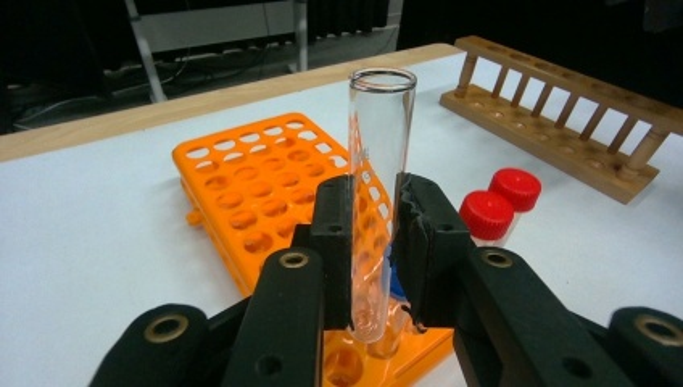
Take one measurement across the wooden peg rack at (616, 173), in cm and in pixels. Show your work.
Real size ≈ 21.3 cm
Opposite edges: (458, 87), (651, 156)
Size in pixels = sqrt((651 - 458)^2 + (156 - 87)^2) = 205 px
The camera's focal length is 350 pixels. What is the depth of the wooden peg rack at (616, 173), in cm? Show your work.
Depth = focal length * real size / size in pixels = 350 * 21.3 / 205 = 36.4 cm
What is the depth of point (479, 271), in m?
0.068
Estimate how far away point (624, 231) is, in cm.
30.9
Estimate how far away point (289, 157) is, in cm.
28.7
